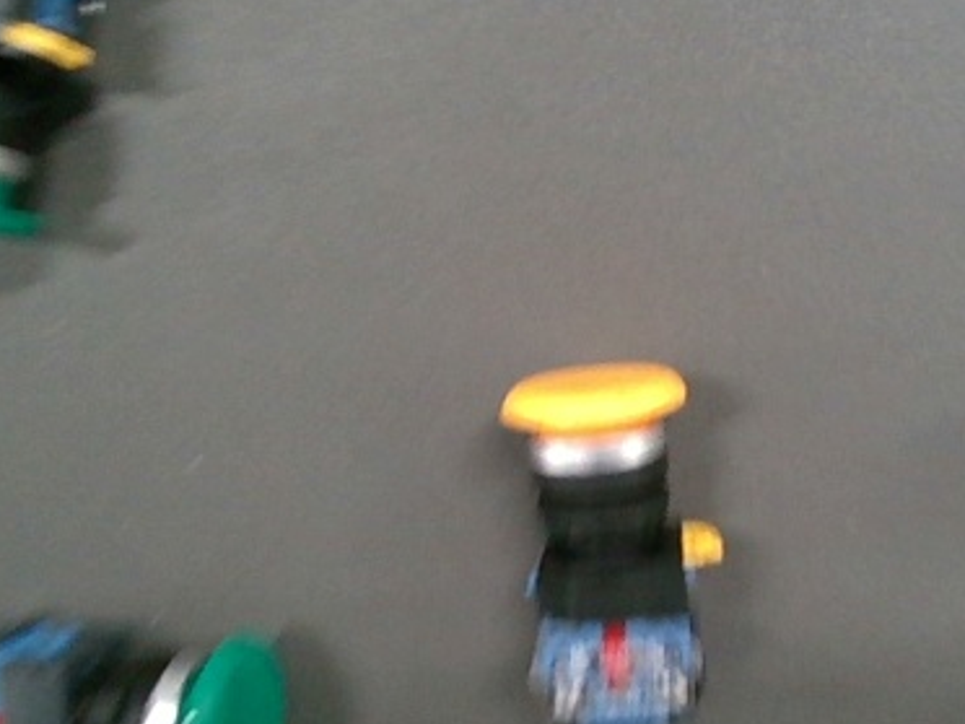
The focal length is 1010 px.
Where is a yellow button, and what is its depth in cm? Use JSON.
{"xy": [582, 400], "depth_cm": 20.8}
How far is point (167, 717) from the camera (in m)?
0.222
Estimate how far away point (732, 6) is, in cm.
22.1
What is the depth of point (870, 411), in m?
0.235
